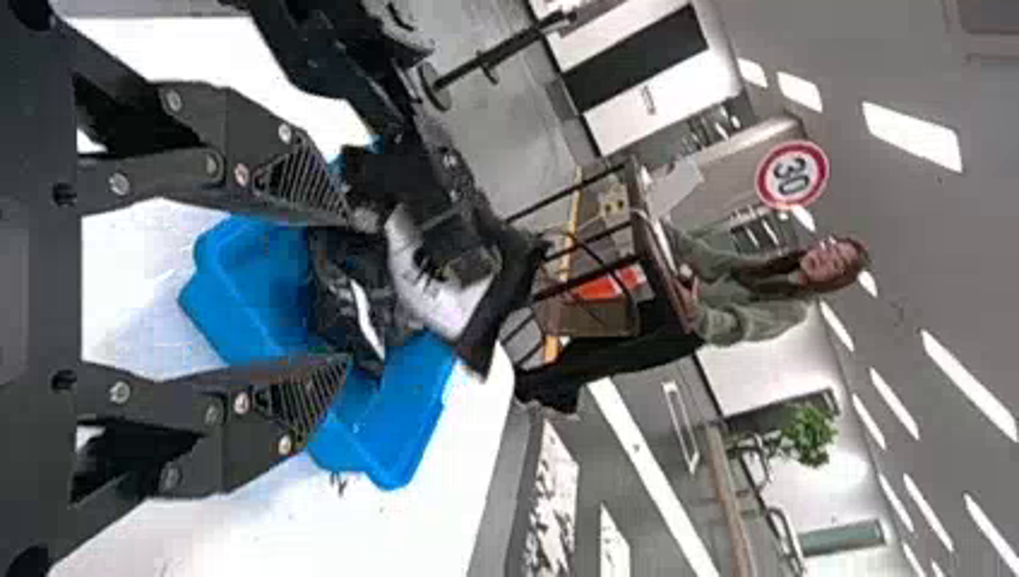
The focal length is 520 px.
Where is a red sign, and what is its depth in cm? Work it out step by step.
Position in the image: (794, 169)
Opposite edges: (791, 143), (791, 205)
Apparent span = 205 - 143 = 62 px
Physical span: about 39.7 cm
Distance from the camera = focal length * physical span / apparent span = 520 * 39.7 / 62 = 333.0 cm
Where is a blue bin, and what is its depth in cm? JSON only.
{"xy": [224, 289], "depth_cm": 33.3}
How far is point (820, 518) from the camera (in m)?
6.702
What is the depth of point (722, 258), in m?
2.038
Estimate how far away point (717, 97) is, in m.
6.505
